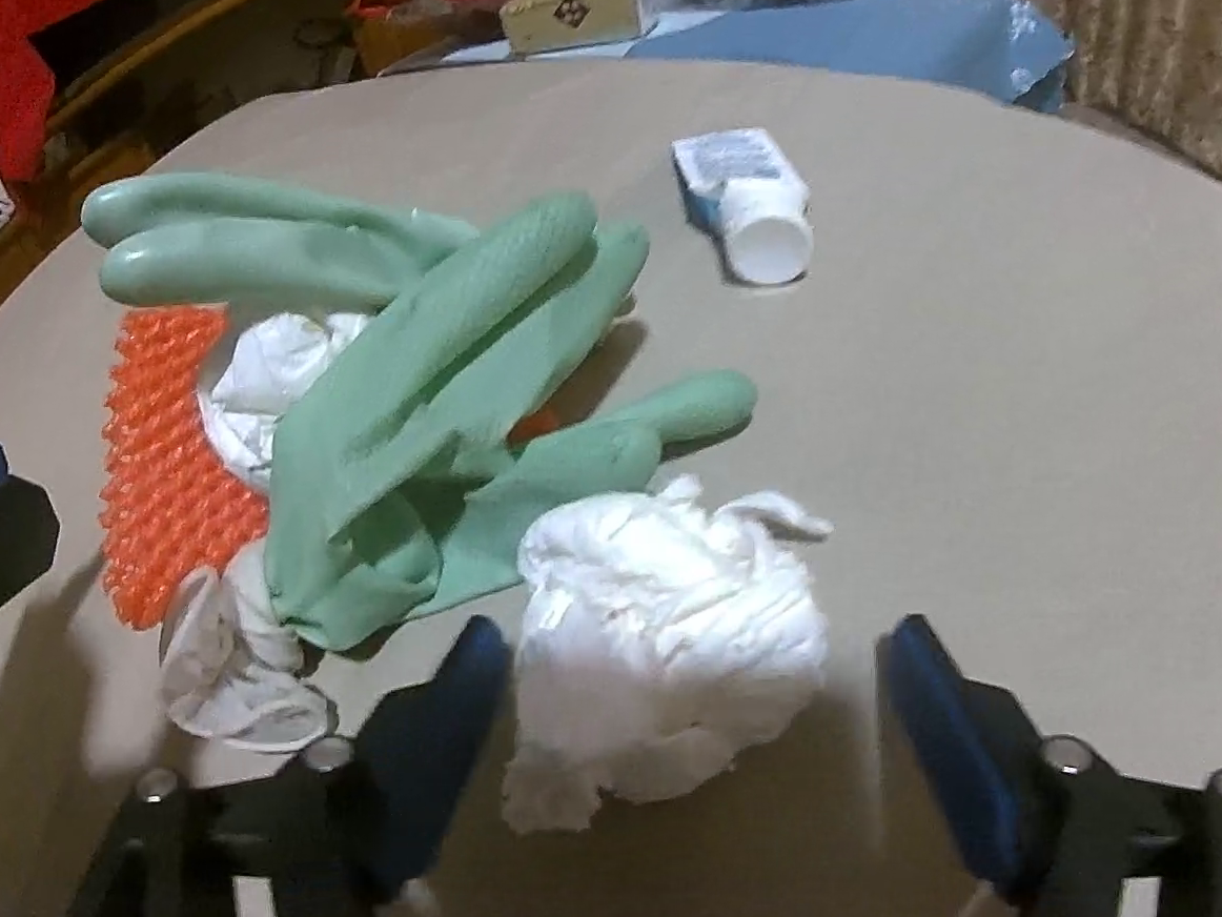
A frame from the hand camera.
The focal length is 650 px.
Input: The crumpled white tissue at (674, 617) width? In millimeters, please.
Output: Best guess: 53 millimeters.
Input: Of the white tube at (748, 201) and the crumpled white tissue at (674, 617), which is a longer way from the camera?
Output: The white tube.
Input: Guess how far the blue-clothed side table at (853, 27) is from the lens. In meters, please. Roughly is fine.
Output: 0.43 meters, roughly.
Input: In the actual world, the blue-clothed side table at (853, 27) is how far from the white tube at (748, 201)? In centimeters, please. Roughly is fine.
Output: I'd say 38 centimeters.
